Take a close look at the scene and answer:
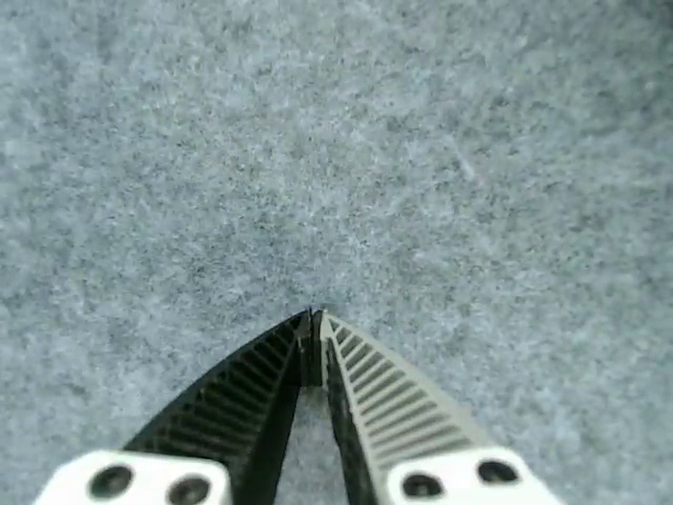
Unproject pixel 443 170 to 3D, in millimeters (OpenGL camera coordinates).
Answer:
(26, 20, -115)

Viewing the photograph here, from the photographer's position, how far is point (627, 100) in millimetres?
108

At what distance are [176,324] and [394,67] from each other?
0.09 meters

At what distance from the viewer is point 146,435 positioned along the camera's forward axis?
82mm

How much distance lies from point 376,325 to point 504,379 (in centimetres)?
3.4

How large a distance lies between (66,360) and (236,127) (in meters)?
0.08

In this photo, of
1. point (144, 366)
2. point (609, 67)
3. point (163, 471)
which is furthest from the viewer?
point (144, 366)

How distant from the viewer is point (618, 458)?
0.12m

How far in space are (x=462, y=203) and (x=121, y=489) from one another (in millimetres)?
90

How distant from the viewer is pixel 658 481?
0.12 metres

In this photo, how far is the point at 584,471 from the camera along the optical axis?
4.65 inches

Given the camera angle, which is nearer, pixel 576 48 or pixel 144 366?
pixel 576 48

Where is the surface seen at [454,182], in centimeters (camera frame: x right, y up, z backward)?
(2.9, 1.7, -11.5)

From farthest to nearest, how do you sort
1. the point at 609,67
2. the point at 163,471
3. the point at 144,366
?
the point at 144,366 → the point at 609,67 → the point at 163,471

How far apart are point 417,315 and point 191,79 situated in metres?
0.08

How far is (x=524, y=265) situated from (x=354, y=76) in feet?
0.20

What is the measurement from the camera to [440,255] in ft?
0.38

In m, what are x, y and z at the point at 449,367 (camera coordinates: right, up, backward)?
(0.029, -0.029, -0.119)

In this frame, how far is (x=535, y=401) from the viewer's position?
0.386 ft

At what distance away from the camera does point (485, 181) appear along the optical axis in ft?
0.37

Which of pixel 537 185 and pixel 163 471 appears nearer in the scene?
pixel 163 471

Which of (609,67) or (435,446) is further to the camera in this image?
(609,67)

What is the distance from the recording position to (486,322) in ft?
0.39
